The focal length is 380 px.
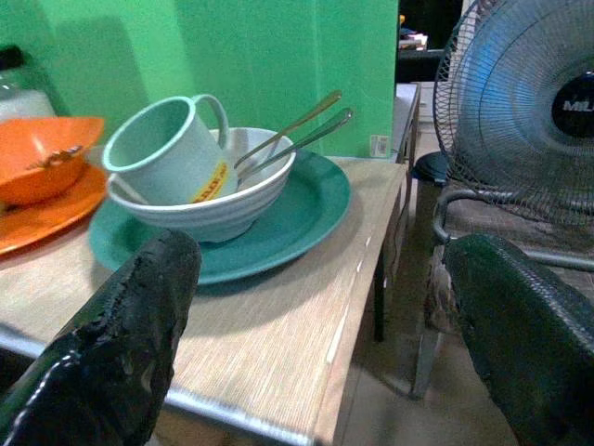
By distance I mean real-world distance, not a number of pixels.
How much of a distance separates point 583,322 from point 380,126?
365 millimetres

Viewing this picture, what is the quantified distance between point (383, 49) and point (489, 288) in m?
0.339

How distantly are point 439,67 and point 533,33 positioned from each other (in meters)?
0.146

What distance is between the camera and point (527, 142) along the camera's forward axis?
0.612 metres

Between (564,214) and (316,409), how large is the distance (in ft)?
2.289

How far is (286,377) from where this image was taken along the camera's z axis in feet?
0.670

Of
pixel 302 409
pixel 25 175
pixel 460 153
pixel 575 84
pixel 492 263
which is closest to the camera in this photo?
pixel 492 263

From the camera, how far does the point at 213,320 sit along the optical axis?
243mm

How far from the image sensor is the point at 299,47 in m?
0.391

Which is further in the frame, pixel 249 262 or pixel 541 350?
pixel 249 262

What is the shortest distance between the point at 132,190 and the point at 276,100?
216mm

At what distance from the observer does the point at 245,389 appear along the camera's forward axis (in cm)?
20.1

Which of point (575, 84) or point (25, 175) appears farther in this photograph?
point (575, 84)

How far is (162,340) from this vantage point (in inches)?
2.88

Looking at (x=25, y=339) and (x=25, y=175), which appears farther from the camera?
(x=25, y=175)

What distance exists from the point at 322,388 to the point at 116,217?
0.225m

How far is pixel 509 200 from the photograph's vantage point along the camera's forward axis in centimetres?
73.7

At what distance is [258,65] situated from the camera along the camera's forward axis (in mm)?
416

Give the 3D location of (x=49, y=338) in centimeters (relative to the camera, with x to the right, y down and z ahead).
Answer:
(-16.0, 7.8, 24.2)

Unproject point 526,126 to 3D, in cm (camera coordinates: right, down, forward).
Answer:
(36.7, -14.7, 59.8)

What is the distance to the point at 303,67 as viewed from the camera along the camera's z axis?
1.311 ft

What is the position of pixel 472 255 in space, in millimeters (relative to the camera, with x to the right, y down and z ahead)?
(41, 9, 88)

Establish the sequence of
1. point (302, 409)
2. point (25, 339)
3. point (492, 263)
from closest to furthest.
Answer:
point (492, 263)
point (302, 409)
point (25, 339)
